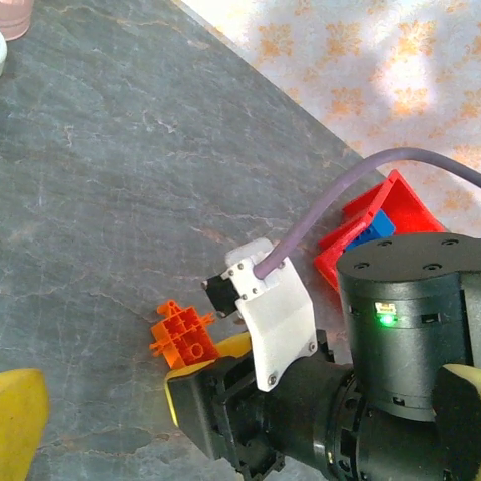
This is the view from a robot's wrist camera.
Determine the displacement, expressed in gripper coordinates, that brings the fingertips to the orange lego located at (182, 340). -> left 41 mm; down 122 mm; forward 162 mm
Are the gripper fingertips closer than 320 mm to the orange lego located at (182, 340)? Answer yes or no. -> yes
